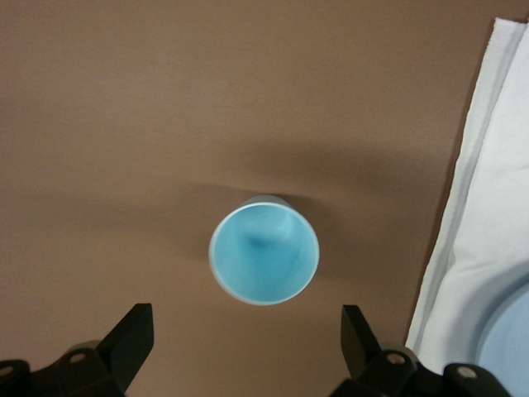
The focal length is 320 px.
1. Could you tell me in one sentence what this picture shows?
A light blue cup stands on a brown surface in front of two black gripper fingers, with a white cloth and part of a pale blue round object at the right.
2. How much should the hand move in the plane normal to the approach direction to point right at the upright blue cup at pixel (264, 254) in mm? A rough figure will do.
right by 8 millimeters and up by 0 millimeters
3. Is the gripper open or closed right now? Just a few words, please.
It is open
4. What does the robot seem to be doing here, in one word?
Grasping
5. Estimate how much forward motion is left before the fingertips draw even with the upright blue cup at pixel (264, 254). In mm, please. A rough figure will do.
141 millimeters
